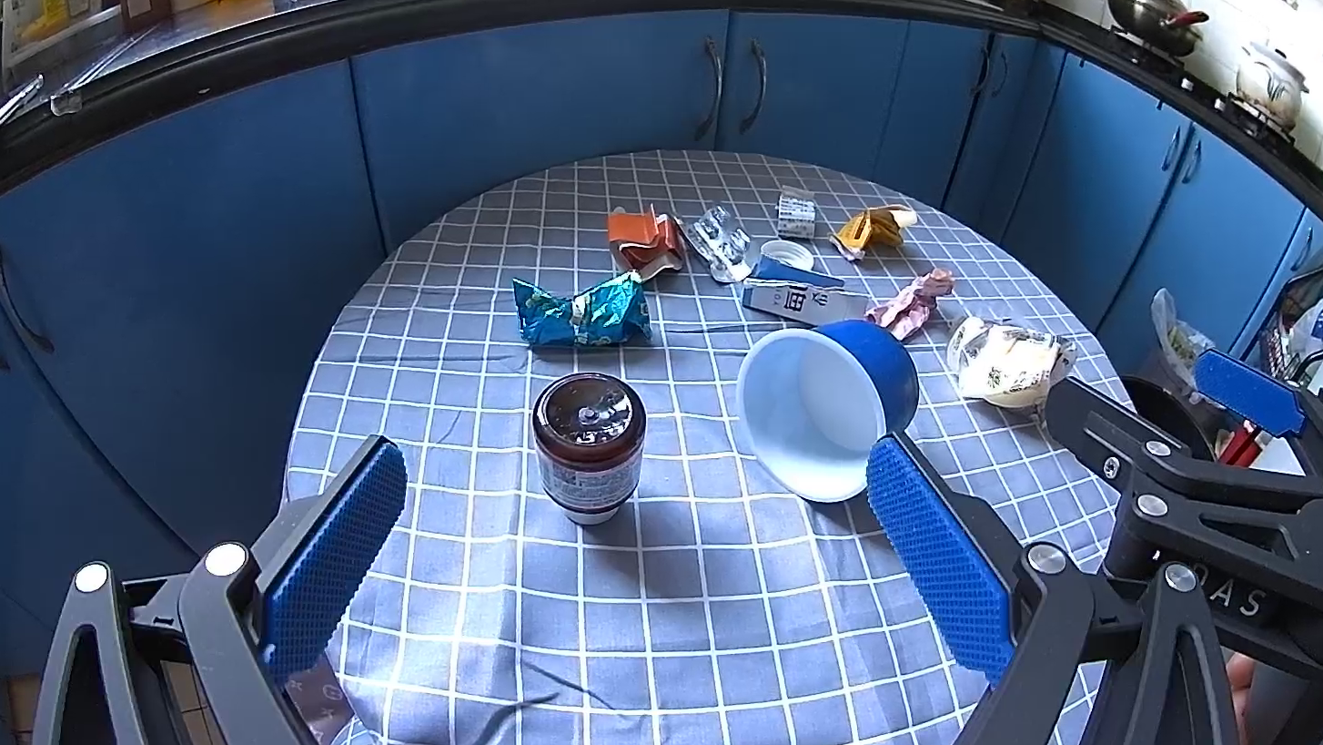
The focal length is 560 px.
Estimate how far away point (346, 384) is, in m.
0.295
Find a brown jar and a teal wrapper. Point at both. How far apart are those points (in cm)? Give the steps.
Brown jar: pixel (589, 421), depth ≈ 20.8 cm
Teal wrapper: pixel (609, 314), depth ≈ 32.3 cm
Gap across the image ≈ 3.6 cm
Depth gap = 32.3 - 20.8 = 11.5 cm
Straight-line distance = sqrt(gap across the image^2 + depth gap^2) = sqrt(3.6^2 + 11.5^2) = 12.1 cm
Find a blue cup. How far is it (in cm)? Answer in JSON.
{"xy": [816, 392], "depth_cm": 28.5}
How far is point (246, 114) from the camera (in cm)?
32.1
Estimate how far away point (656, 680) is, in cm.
18.6
